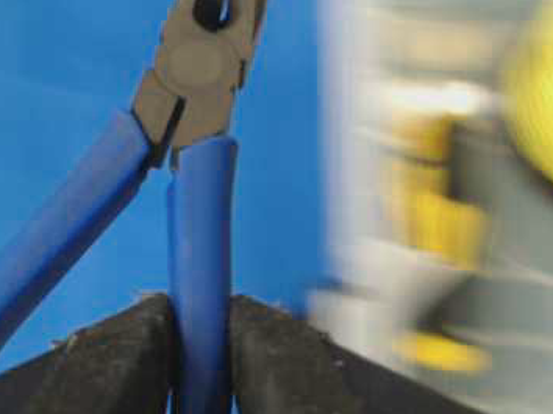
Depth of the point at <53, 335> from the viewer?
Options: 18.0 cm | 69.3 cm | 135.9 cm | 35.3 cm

35.3 cm

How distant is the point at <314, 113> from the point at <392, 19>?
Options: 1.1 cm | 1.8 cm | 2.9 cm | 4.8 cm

4.8 cm

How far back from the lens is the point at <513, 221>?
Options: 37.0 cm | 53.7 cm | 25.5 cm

37.0 cm

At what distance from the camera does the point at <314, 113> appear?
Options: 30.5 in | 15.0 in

15.0 in

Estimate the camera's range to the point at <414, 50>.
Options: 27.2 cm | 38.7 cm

38.7 cm

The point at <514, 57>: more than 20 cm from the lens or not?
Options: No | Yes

Yes

